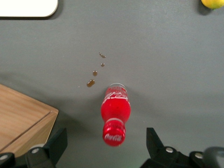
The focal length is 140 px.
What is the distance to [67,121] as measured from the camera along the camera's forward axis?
0.36 m

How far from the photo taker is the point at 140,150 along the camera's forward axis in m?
0.37

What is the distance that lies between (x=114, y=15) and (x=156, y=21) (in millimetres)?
96

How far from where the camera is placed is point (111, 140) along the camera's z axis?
0.16 metres

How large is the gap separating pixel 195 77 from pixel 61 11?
1.147 ft

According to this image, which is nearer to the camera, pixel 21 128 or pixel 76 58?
pixel 21 128

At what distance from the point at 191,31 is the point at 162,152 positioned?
30.7 cm

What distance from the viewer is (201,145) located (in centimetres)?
36.9

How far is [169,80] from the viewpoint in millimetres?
331

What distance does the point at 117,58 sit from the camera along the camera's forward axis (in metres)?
0.32

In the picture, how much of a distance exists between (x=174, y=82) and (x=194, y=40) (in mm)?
106

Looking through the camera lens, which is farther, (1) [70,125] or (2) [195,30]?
(1) [70,125]

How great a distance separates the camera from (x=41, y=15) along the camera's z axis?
0.973ft

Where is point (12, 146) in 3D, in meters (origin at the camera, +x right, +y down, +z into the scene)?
(-0.153, 0.095, 0.202)

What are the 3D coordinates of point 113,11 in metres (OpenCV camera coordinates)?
(-0.001, -0.163, 0.299)

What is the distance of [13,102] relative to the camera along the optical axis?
0.963 ft

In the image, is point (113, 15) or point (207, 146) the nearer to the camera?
point (113, 15)
